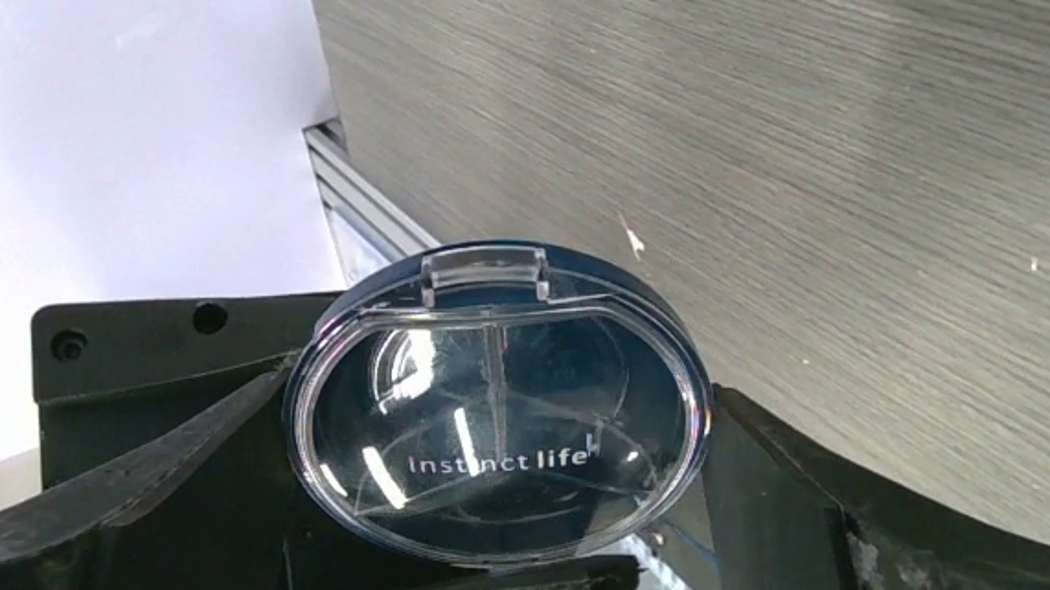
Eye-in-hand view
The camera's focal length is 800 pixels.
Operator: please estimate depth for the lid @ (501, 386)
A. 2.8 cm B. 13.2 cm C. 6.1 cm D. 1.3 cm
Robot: B
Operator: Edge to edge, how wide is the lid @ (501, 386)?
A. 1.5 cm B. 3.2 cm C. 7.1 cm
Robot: C
